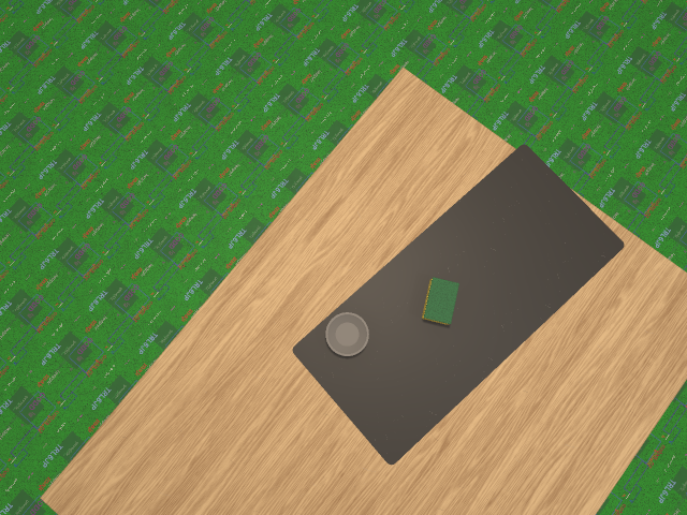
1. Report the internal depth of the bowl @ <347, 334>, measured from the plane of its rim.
1.7 centimeters.
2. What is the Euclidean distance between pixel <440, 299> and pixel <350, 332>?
19.4 centimeters.
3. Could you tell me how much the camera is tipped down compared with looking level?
80°.
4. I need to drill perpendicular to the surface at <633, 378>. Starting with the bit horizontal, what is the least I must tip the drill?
90°.
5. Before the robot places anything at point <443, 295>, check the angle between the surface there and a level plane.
0°.
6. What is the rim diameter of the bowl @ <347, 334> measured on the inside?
7.9 centimeters.
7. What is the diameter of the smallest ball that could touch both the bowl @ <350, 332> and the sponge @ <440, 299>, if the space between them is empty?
11.4 centimeters.
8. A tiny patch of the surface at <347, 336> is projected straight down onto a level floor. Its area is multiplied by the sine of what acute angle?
90°.
